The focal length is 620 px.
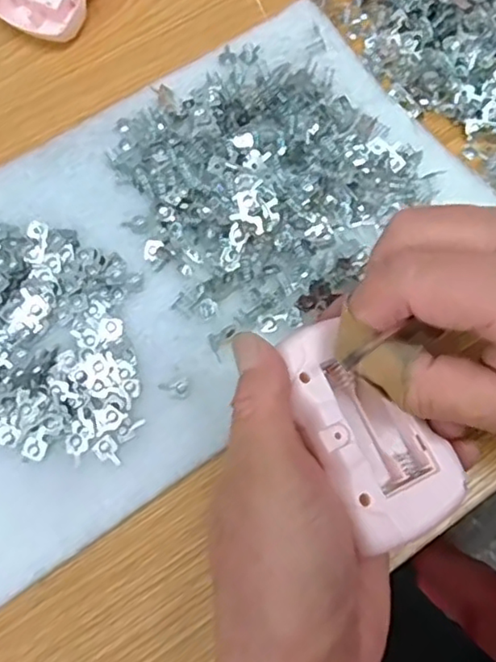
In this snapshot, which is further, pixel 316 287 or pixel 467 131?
pixel 467 131

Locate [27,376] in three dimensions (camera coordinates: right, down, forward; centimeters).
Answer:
(-10.1, 2.0, 28.7)

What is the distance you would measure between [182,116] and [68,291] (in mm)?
112

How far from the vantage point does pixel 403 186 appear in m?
0.313

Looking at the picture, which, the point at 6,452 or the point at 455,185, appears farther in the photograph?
the point at 455,185

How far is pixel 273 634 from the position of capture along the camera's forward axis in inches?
7.62

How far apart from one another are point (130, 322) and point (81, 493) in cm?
8.0

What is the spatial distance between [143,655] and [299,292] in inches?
6.72

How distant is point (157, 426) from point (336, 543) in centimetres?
10.8

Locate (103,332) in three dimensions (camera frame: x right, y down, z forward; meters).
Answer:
(-0.068, 0.001, 0.295)

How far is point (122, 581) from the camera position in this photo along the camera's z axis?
0.895ft

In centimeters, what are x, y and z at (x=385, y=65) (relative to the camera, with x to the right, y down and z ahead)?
(8.0, -15.4, 34.9)

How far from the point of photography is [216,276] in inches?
11.84

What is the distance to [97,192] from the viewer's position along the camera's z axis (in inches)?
12.63

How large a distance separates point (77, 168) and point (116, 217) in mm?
37

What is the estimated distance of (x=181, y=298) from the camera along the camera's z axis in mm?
299

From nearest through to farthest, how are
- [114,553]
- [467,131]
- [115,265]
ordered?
[114,553], [115,265], [467,131]

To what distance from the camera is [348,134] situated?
319 millimetres

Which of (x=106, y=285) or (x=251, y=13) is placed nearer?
(x=106, y=285)

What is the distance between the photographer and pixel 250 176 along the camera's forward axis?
0.310 meters

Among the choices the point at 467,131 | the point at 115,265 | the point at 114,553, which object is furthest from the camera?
the point at 467,131

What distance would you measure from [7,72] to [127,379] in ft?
0.679

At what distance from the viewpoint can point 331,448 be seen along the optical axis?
0.230m
